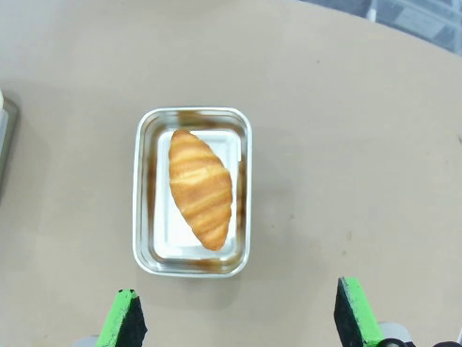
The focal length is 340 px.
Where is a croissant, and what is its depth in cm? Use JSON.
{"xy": [199, 179], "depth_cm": 36.6}
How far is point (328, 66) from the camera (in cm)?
41.7
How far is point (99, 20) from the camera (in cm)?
42.1
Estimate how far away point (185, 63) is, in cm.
41.9
